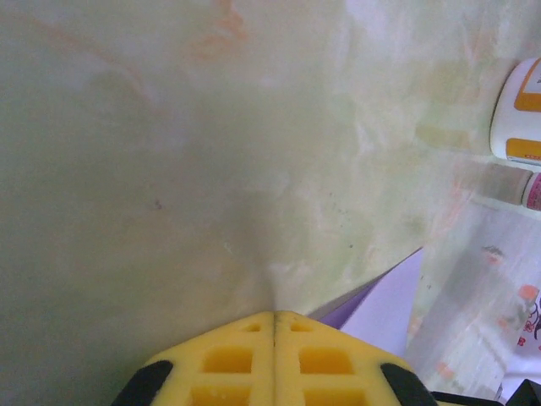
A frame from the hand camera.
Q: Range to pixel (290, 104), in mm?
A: I'd say 75 mm.
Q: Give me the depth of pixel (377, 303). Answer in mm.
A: It's about 137 mm away.
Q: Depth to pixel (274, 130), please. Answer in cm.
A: Roughly 7.4 cm from the viewpoint.
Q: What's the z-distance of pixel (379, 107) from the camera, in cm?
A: Approximately 9.7 cm.
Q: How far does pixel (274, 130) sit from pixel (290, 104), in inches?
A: Straight line: 0.3 in.
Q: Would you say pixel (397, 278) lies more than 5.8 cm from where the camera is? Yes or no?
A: yes
